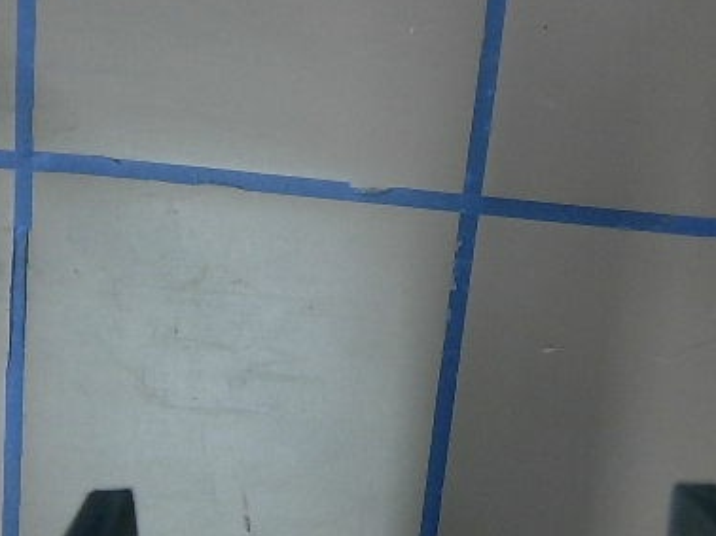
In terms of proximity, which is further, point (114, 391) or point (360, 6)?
point (114, 391)

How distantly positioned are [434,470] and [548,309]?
4.27 inches

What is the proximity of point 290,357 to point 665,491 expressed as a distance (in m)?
0.22

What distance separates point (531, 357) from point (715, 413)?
0.10 meters

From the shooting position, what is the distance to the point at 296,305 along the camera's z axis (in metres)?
0.48

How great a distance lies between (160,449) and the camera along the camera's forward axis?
492 millimetres

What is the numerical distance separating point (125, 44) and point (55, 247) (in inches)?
4.50

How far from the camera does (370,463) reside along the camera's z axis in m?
0.49

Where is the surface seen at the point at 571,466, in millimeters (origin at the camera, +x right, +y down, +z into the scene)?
(116, 109, 485)

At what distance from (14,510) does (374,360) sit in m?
0.23

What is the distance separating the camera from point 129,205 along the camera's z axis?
47.1cm

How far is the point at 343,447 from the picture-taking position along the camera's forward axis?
48.8 centimetres

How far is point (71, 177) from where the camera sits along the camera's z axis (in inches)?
18.49

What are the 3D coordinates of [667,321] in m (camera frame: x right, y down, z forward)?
(0.163, 0.028, 0.470)

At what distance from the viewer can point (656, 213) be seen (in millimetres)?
461

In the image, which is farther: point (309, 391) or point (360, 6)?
point (309, 391)

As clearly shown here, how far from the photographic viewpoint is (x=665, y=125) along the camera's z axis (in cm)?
45.4

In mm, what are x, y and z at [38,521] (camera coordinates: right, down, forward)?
(-184, 146, 503)

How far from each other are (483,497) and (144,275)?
0.22m

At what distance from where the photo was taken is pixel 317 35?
1.486 feet
